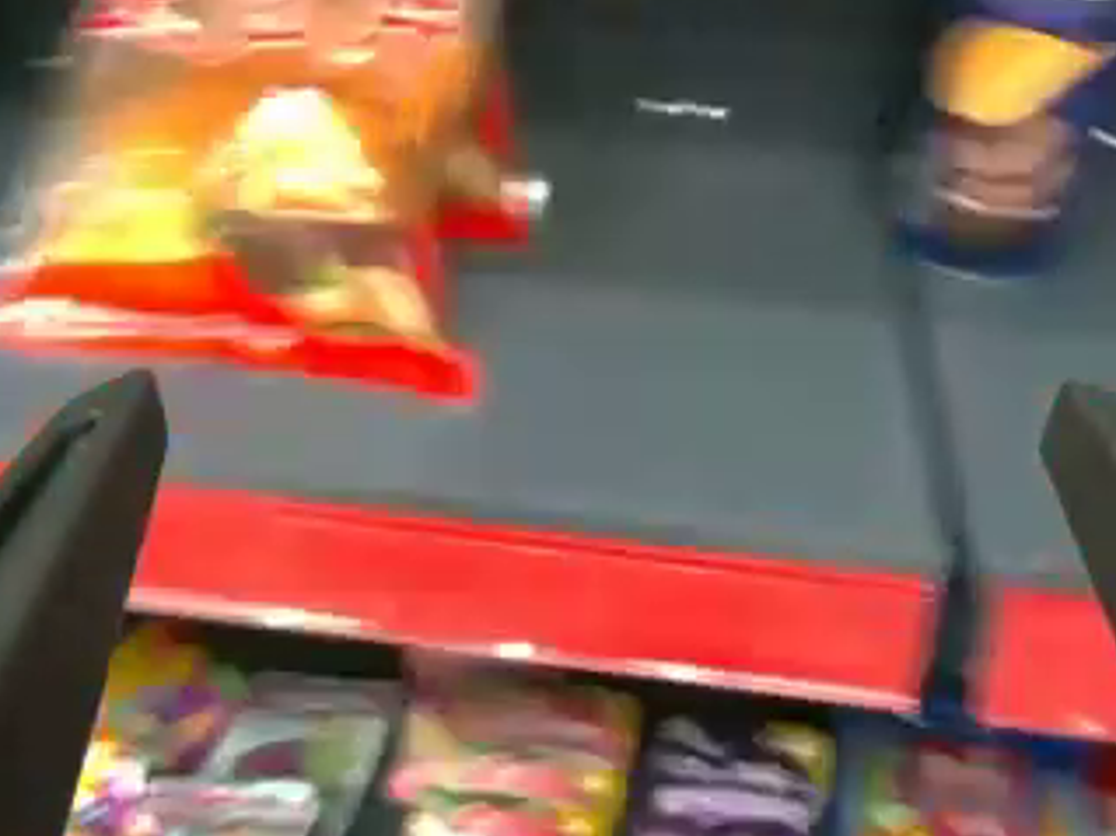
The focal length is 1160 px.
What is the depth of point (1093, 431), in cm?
11.9
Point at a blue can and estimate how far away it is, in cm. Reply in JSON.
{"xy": [1037, 29], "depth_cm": 40.9}
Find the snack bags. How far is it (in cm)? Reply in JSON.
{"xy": [250, 204], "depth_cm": 39.1}
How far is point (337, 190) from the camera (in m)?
0.386
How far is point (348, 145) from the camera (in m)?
0.388
